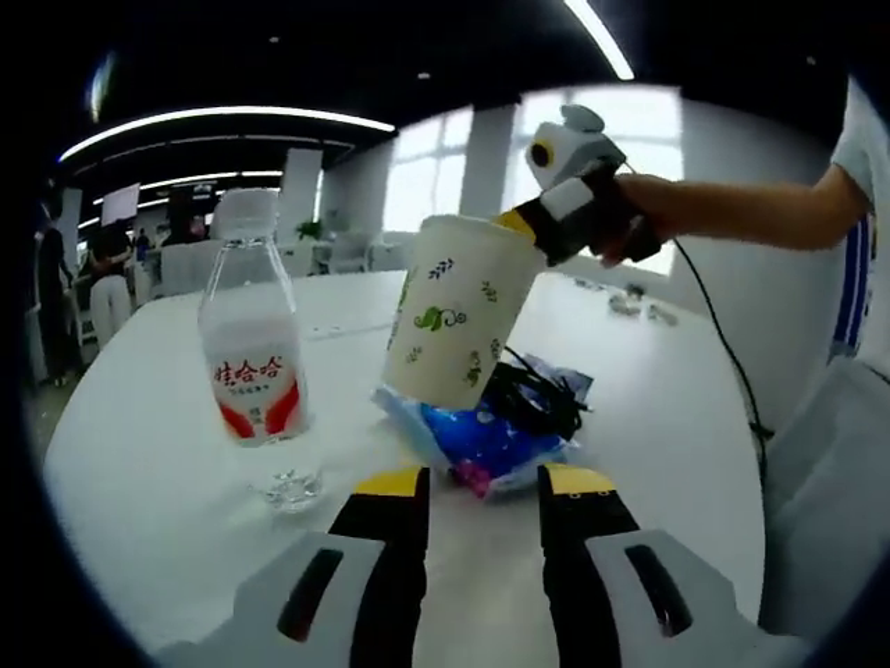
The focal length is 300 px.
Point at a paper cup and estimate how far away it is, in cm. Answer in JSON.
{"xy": [474, 270], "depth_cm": 12.0}
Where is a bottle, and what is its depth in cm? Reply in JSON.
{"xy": [248, 309], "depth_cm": 9.5}
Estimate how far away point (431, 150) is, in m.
3.241
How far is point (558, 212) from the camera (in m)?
0.166
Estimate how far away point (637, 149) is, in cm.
178.2
